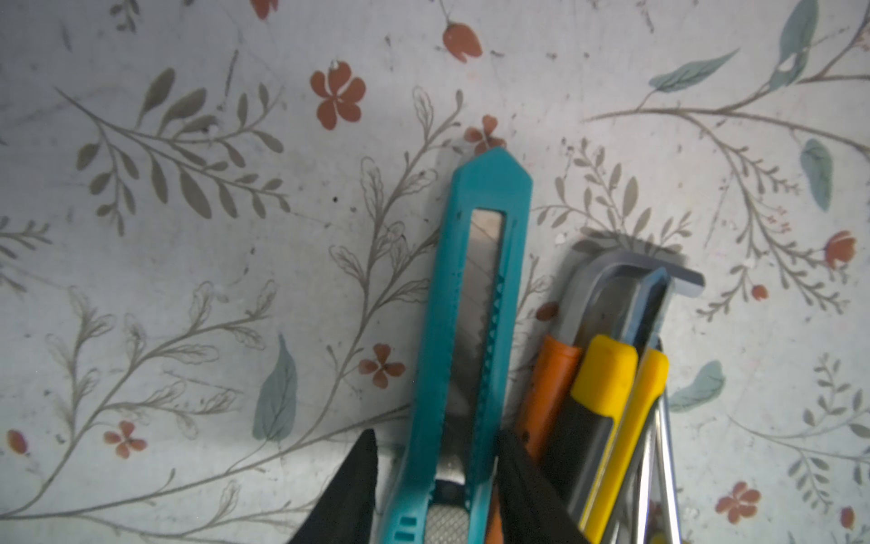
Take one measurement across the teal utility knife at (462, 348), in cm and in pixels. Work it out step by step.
Physical size ≈ 2.8 cm
Opposite edges: (420, 342), (509, 356)
Size in the image = sqrt((509 - 420)^2 + (356 - 342)^2) = 90 px
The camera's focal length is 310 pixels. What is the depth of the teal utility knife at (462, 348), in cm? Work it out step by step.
Distance from the camera = focal length * physical size / size in the image = 310 * 2.8 / 90 = 9.6 cm
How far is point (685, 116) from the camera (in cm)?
9.7
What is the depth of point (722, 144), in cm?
9.9
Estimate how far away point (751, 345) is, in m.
0.109
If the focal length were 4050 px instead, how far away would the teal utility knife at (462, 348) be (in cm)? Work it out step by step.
Distance from the camera = focal length * physical size / size in the image = 4050 * 2.8 / 90 = 126.0 cm
